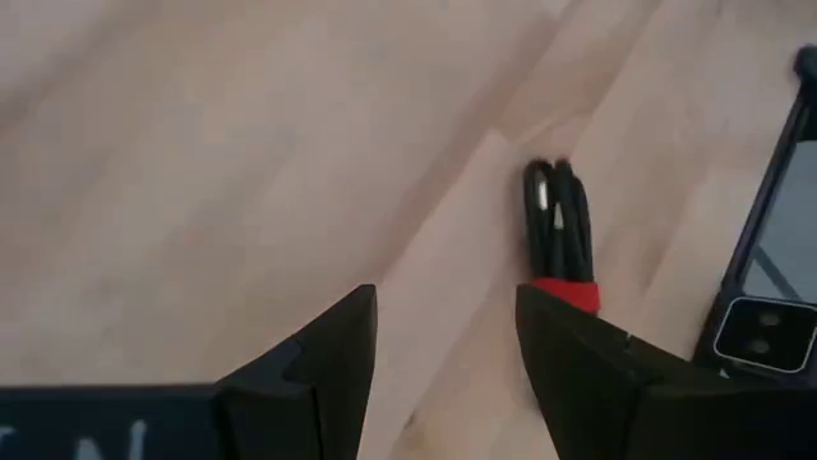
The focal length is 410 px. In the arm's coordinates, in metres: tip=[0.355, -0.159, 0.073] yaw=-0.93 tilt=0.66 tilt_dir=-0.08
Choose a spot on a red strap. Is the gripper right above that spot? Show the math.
Red strap: pixel (577, 293)
Where the gripper would land: (359, 300)
Offset right in the image ≈ 0.096 m
Offset up in the image ≈ 0.002 m
Image right, in the arm's axes = (cos(yaw), sin(yaw)) = (cos(-0.93), sin(-0.93)) = (0.598, -0.802)
Image up, in the arm's axes = (-sin(yaw), cos(yaw)) = (0.802, 0.598)
Move = offset right * image right + offset up * image up = 0.096 * (0.598, -0.802) + 0.002 * (0.802, 0.598) = (0.059, -0.076) m
New position = tip + move = (0.355, -0.159) + (0.059, -0.076) = (0.414, -0.235) m
Length of the move = sqrt(0.059^2 + (-0.076)^2) = 0.096 m
Lined up (within 0.02 m)? 0.096 >= 0.02, so no
